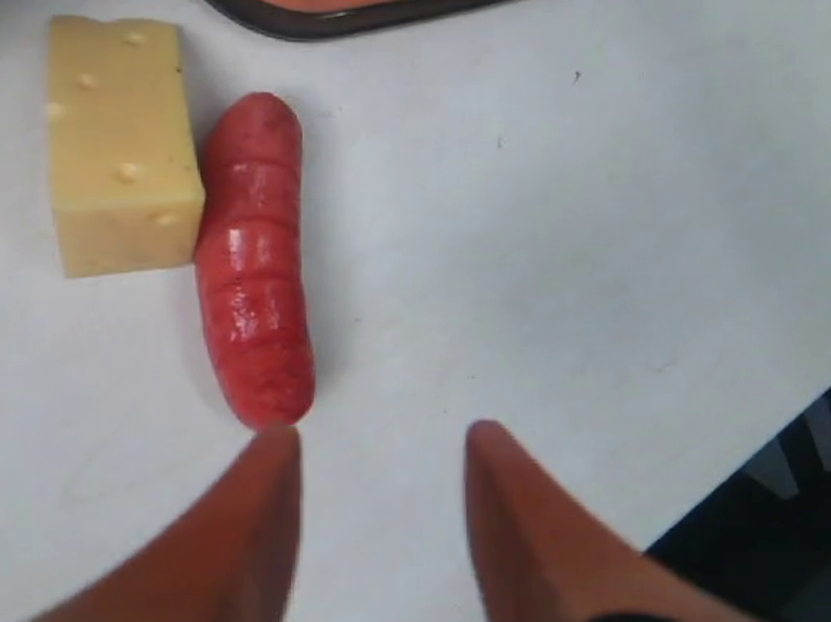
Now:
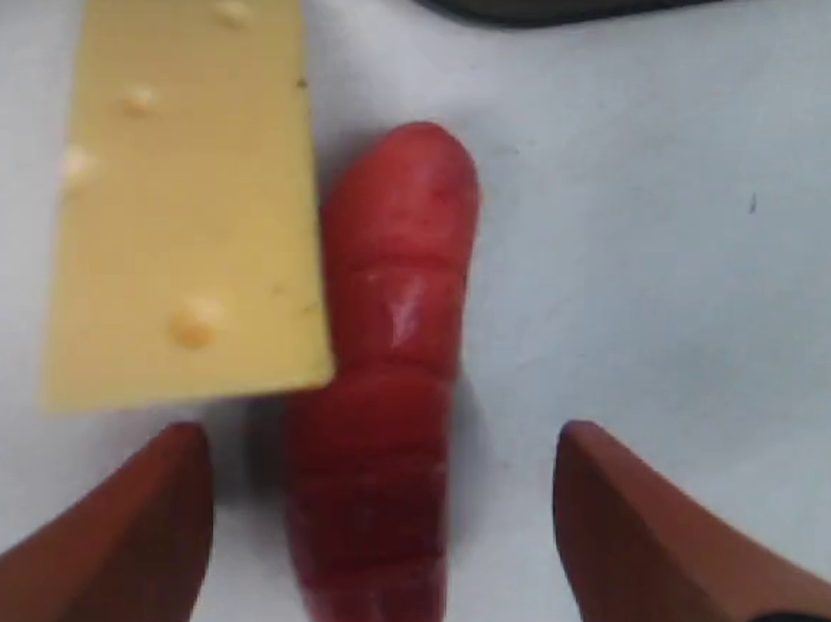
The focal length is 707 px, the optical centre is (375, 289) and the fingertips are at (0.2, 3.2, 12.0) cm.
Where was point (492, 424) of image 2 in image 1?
[344, 292]
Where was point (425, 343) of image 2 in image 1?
[270, 207]
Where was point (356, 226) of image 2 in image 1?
[221, 146]
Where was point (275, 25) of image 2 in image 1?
[160, 42]
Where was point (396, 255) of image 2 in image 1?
[246, 158]
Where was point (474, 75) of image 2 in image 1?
[294, 71]
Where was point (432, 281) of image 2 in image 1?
[271, 173]
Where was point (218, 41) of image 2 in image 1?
[126, 47]
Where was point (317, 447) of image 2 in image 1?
[214, 274]
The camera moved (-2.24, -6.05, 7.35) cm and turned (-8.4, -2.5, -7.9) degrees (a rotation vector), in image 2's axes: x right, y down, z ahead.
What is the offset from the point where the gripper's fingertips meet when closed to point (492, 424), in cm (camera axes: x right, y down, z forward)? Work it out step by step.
In image 1: (344, 292)
Lens distortion: small
With the camera's turn undone = (344, 292) rotated by (8.4, 2.5, 7.9) degrees = (382, 186)
Parallax in y = 186 − 424 = -238 px
Pixels from centre = 186 − 289 = -103 px
Depth = (focal length × move down − pixels from centre × move ahead) / parallax = (707 × (-6.05) − (-103) × 7.35) / (-238) = (-4277.35 − (-757.05)) / (-238) = -3520.3 / (-238) = 14.8 cm
Right of the camera = (x − centre x) × depth / focal length = (492 − 375) × 14.8 / 707 = 2.4 cm
Down from the camera = (y − centre y) × depth / focal length = (424 − 289) × 14.8 / 707 = 2.8 cm
Offset = (right, down, depth) − fingertips = (2.4, 2.8, 14.8) − (0.2, 3.2, 12.0) = (2.2, -0.4, 2.8) cm
Between the fingers? no
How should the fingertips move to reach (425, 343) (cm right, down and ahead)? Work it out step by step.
In image 1: (270, 207)
Lens distortion: small
With the camera's turn undone = (270, 207) rotated by (8.4, 2.5, 7.9) degrees = (318, 88)
Parallax in y = 88 − 343 = -255 px
Pixels from centre = 88 − 289 = -201 px
Depth = (focal length × move down − pixels from centre × move ahead) / parallax = (707 × (-6.05) − (-201) × 7.35) / (-255) = (-4277.35 − (-1477.35)) / (-255) = -2800 / (-255) = 11.0 cm
Right of the camera = (x − centre x) × depth / focal length = (425 − 375) × 11.0 / 707 = 0.8 cm
Down from the camera = (y − centre y) × depth / focal length = (343 − 289) × 11.0 / 707 = 0.8 cm
Offset = (right, down, depth) − fingertips = (0.8, 0.8, 11.0) − (0.2, 3.2, 12.0) = (0.6, -2.4, -1.0) cm
Between the fingers? no
